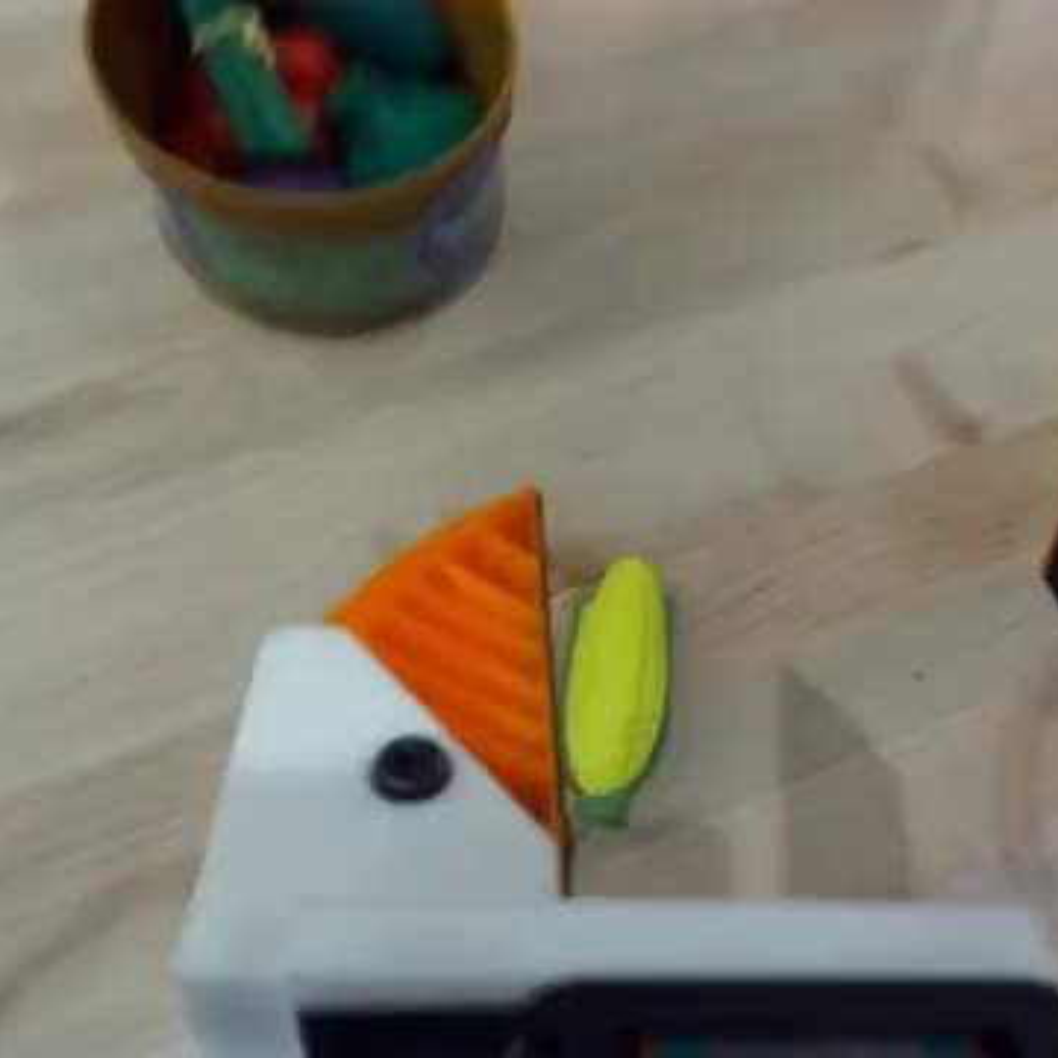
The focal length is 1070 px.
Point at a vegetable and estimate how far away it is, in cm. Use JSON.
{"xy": [618, 686], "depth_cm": 36.6}
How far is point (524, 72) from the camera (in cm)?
53.2
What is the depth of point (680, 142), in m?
0.52
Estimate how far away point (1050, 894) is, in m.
0.38
